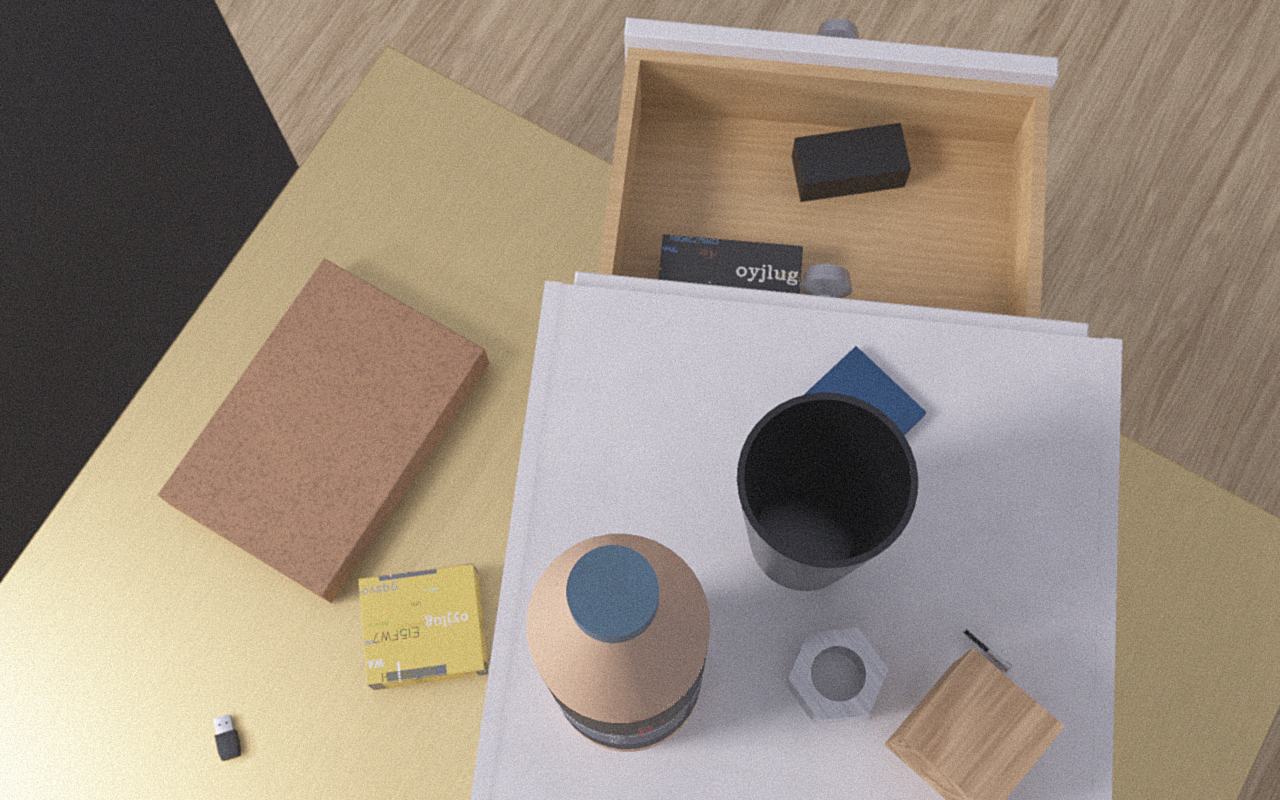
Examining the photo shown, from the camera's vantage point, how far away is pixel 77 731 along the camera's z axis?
44.54 inches

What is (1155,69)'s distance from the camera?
232.6 cm

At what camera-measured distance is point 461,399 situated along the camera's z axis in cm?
119.4

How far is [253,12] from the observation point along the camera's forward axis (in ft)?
7.808

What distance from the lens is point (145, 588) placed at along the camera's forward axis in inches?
45.79

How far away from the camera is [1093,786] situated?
0.677 meters

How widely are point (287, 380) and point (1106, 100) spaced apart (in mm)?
1560

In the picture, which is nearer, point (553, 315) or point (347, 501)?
point (553, 315)

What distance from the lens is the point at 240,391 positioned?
3.849 feet

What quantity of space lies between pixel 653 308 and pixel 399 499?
1.595ft

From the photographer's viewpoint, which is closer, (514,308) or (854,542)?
(854,542)

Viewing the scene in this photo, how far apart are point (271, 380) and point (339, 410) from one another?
59 mm

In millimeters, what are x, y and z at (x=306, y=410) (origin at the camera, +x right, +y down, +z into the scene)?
(-254, 8, 1168)

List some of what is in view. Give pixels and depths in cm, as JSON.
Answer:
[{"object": "block", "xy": [850, 162], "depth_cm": 93.2}, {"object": "cup", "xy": [824, 488], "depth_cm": 71.1}]

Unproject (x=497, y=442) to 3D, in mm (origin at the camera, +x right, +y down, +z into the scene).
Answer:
(-111, 33, 1194)

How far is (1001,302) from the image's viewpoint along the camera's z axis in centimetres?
93.1

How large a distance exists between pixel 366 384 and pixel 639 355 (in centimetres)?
48.0

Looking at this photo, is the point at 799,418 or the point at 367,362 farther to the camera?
the point at 367,362
